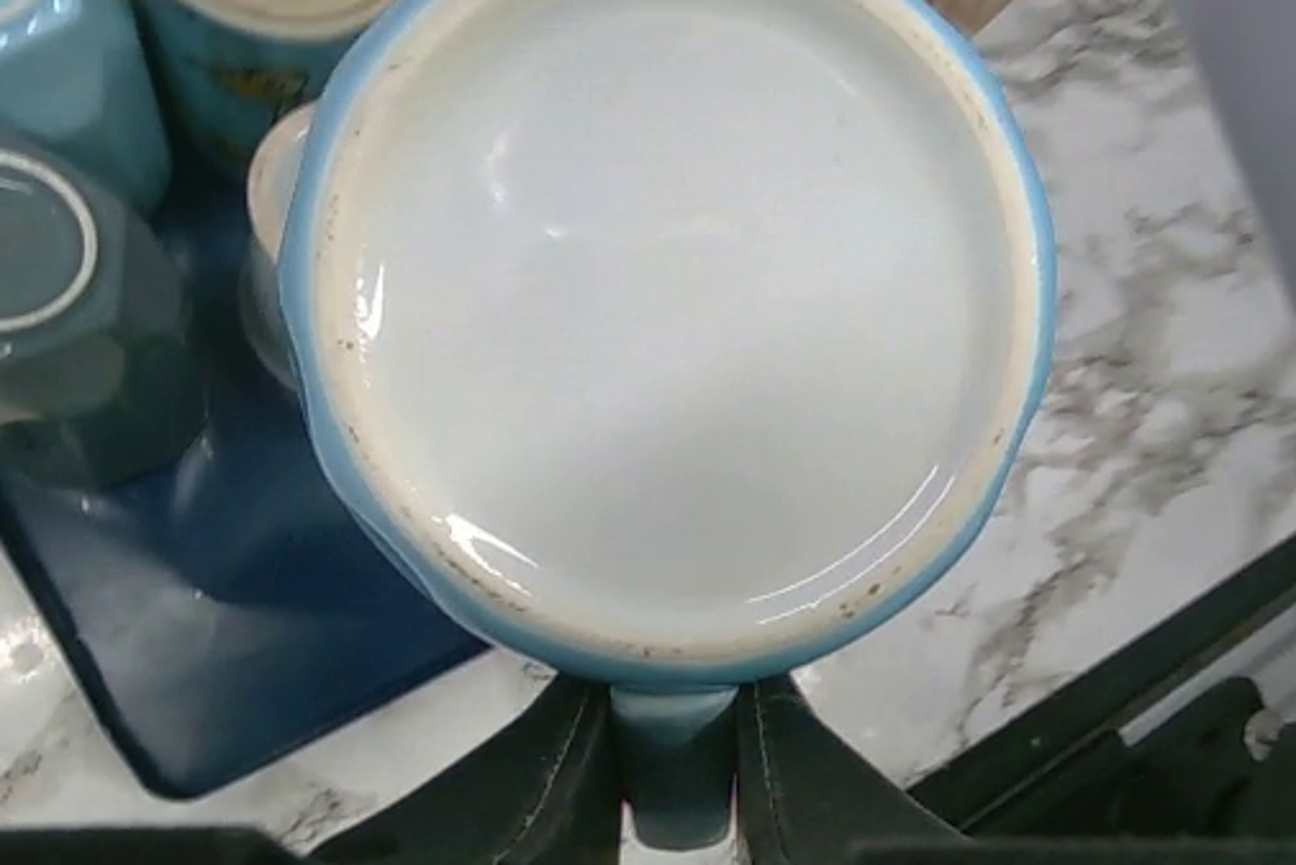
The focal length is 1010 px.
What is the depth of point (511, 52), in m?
0.10
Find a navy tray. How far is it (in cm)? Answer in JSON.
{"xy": [224, 612], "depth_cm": 35.6}
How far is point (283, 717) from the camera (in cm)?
35.8
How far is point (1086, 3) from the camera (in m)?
0.55
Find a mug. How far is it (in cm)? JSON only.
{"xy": [671, 250], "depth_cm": 9.9}
